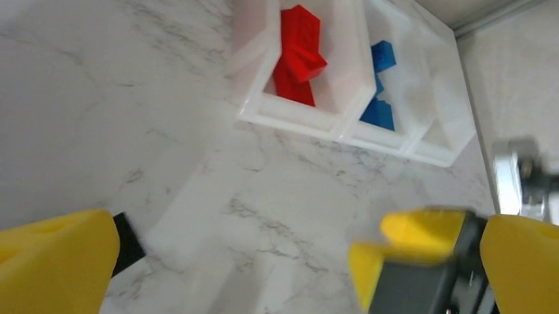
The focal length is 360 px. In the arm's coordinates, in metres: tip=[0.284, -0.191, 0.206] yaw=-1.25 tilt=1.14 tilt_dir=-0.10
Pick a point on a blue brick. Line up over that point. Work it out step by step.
Blue brick: at (384, 58)
Spot straight below the gripper: (90, 265)
Gap right in the image ≈ 0.270 m
Gap up in the image ≈ 0.262 m
Image right, in the arm's axes = (cos(yaw), sin(yaw)) = (cos(-1.25), sin(-1.25)) = (0.315, -0.949)
Image up, in the arm's axes = (-sin(yaw), cos(yaw)) = (0.949, 0.315)
Move = gap right · image right + gap up · image up = 0.270 · (0.315, -0.949) + 0.262 · (0.949, 0.315) = (0.334, -0.174) m
New position = tip + move = (0.284, -0.191) + (0.334, -0.174) = (0.618, -0.365) m
Length of the move = √(0.334² + (-0.174)²) = 0.377 m
Lined up to begin with (within 0.02 m)? 0.377 ≥ 0.02, so no
